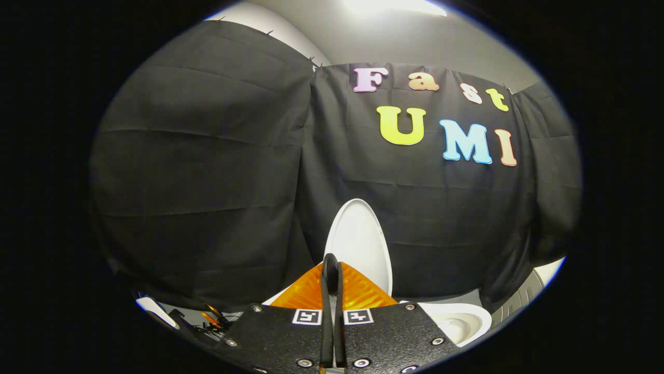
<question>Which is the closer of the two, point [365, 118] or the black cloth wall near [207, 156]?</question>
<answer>The black cloth wall near [207, 156]</answer>
